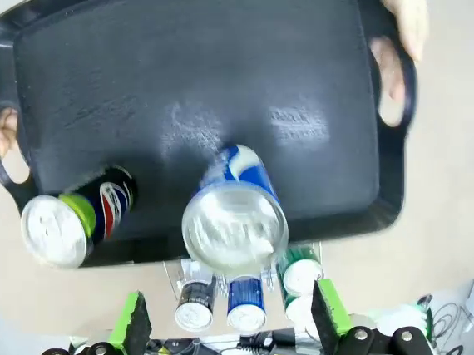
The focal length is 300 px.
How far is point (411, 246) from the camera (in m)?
0.465
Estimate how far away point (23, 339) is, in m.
1.768
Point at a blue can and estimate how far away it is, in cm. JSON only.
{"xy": [245, 316], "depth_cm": 36.7}
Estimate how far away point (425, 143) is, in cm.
40.6
